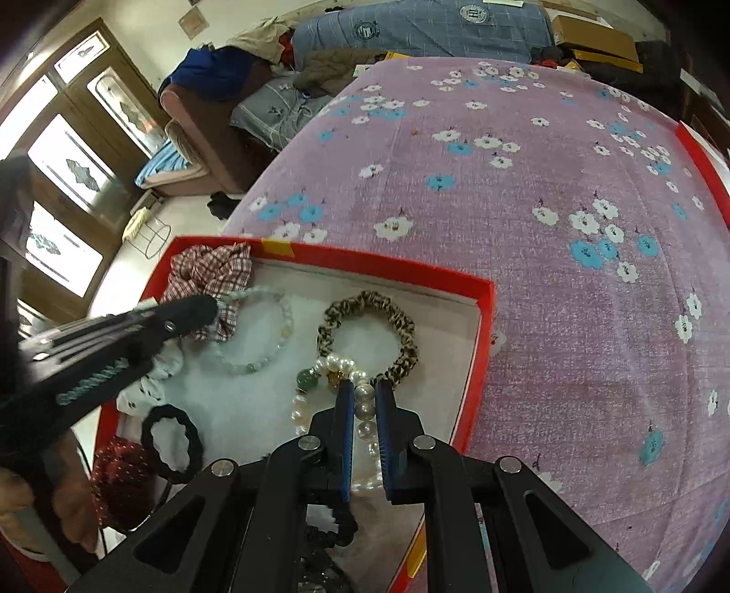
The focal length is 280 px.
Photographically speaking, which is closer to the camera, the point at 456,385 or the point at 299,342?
the point at 456,385

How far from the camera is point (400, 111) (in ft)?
0.868

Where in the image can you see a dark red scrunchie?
[118,479]

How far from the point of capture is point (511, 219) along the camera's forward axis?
0.564 ft

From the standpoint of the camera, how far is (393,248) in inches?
7.39

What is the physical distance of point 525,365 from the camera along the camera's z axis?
134 mm

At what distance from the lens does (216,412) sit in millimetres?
161

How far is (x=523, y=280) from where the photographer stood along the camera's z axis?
0.153m

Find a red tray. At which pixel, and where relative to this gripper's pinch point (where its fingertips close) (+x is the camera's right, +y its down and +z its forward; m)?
(379, 267), offset (0.010, -0.063, 0.029)

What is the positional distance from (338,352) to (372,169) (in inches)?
6.66

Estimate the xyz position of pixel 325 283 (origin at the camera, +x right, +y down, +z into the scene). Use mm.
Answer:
(-22, -20, 177)

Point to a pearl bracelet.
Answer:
[362,406]

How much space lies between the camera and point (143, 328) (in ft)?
0.298

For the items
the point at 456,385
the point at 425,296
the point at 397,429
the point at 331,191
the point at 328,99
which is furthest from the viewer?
the point at 328,99

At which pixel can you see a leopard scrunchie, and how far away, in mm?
[402, 324], 152 mm

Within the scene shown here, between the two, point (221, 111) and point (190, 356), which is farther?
point (221, 111)

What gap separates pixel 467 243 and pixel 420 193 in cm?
6.1

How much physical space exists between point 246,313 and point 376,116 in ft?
0.875

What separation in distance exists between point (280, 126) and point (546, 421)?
1470 millimetres

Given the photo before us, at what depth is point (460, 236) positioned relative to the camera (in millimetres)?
178

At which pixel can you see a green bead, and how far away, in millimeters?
(306, 379), 148 millimeters

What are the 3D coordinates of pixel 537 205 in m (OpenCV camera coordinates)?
(0.134, -0.083, 0.170)
